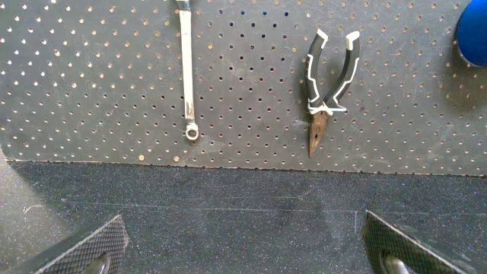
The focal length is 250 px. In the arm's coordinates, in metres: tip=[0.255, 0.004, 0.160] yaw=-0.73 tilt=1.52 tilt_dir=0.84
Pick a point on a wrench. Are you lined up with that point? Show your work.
Wrench: pixel (186, 69)
Where the gripper would land if lowered vertically: below the picture
Error right in the picture ≈ -0.081 m
Error up in the picture ≈ 0.240 m
Picture right, in the arm's axes = (cos(yaw), sin(yaw)) = (cos(-0.73), sin(-0.73)) = (0.745, -0.667)
Picture up, in the arm's axes = (-sin(yaw), cos(yaw)) = (0.667, 0.745)
Move = error right × picture right + error up × picture up = -0.081 × (0.745, -0.667) + 0.240 × (0.667, 0.745) = (0.100, 0.233) m
Target = tip + move = (0.255, 0.004) + (0.100, 0.233) = (0.355, 0.237) m
Distance to move = √(0.100² + 0.233²) = 0.254 m
Lined up (within 0.02 m)? 0.254 ≥ 0.02, so no
